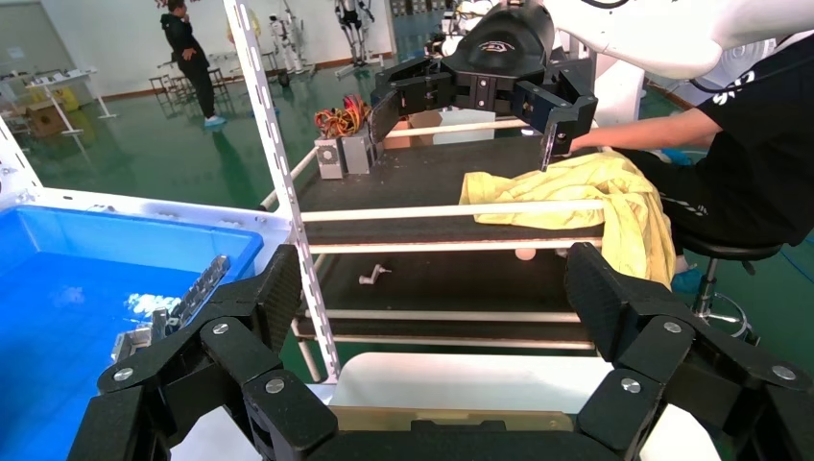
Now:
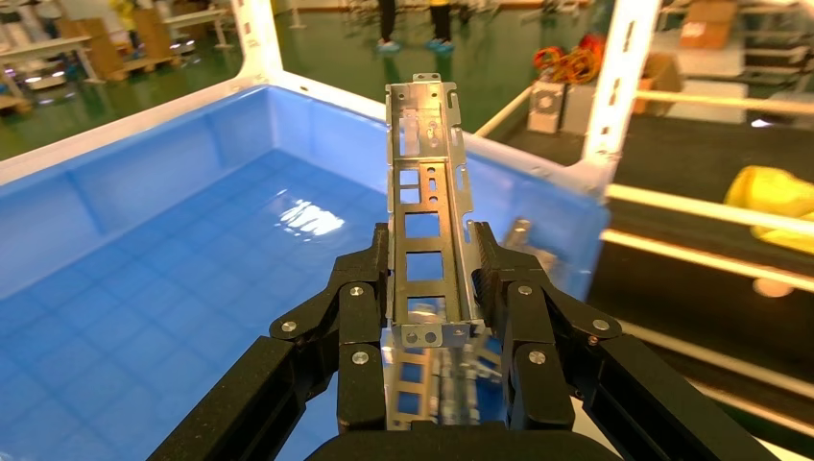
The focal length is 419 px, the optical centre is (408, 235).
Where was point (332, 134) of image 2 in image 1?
[82, 231]
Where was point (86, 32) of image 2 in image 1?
out of view
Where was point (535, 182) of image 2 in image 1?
[219, 230]
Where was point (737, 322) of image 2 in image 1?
[507, 285]
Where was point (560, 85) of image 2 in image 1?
[333, 140]
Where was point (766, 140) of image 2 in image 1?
[487, 151]
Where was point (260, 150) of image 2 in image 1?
[24, 256]
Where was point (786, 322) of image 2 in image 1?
[538, 275]
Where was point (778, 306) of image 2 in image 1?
[532, 266]
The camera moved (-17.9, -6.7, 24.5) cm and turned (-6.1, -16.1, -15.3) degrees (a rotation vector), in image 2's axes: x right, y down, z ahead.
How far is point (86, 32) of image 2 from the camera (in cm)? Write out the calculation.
Same point in image 1: out of view, so can't triangulate
Depth by eye ≈ 390.0 cm
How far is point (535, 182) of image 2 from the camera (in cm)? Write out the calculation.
Same point in image 1: (219, 230)
Lens distortion: small
With the camera's turn undone = (219, 230) rotated by (6.1, 16.1, 15.3) degrees = (358, 156)
Shift in x = 358 − 535 = -177 px
Pixels from centre = 358 − 408 = -50 px
Depth = (focal length × move right − pixels from centre × move ahead) ÷ shift = (419 × (-17.9) − (-50) × 24.5) ÷ (-177) = (-7500.1 − (-1225)) ÷ (-177) = -6275.1 ÷ (-177) = 35.5 cm
